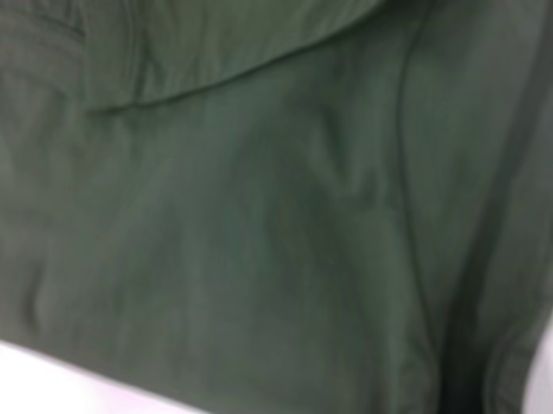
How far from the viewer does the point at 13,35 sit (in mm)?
284

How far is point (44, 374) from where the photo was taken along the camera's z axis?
0.910ft
